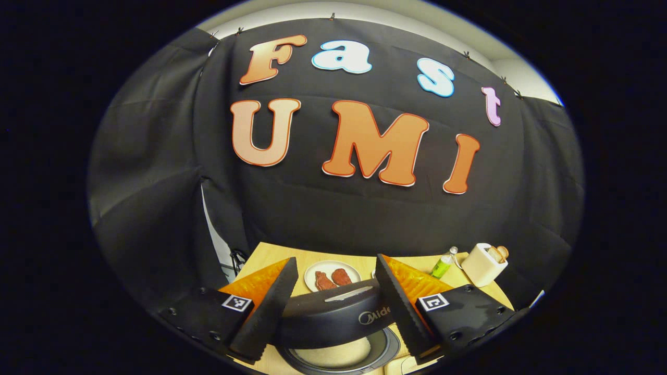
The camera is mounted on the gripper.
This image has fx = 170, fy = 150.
1. What's the depth to the white plate near <312, 272>, in millimeters? Return JSON.
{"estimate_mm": 548}
2. distance camera the surface at <320, 152>
In millimeters, please. Return JSON.
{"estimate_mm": 579}
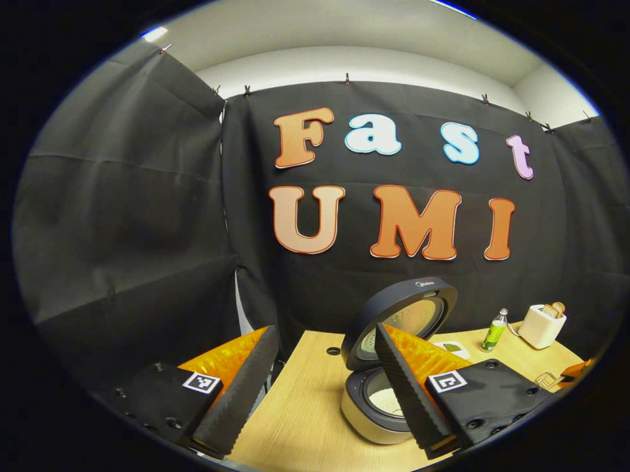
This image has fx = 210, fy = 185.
3. What's the depth to the surface at <430, 271>, in millimeters? Return JSON.
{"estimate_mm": 744}
4. distance camera the surface at <230, 208>
In millimeters, please. Return JSON.
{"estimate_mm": 911}
